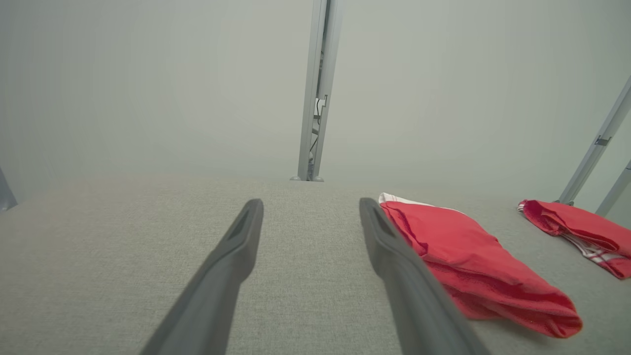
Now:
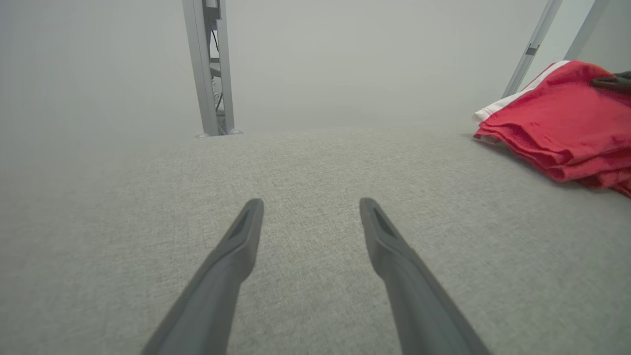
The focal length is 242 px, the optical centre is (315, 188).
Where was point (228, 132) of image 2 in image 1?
[313, 178]
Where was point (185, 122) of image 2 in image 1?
[288, 165]
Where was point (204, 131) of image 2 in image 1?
[297, 175]
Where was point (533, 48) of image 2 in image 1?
[604, 139]
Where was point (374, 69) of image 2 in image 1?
[435, 145]
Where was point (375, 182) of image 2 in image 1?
hidden
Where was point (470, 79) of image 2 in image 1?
[532, 161]
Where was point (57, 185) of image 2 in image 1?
[243, 191]
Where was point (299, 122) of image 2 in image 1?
[367, 177]
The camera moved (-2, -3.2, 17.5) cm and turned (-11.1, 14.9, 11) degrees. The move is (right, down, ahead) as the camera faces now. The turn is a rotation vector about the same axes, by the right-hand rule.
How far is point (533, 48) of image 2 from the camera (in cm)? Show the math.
Match in image 1: (604, 139)
Lens distortion: too large to triangulate
Estimated depth ≈ 79.5 cm
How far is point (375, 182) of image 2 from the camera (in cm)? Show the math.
Match in image 1: hidden, so can't triangulate
Estimated depth ≈ 21.3 cm
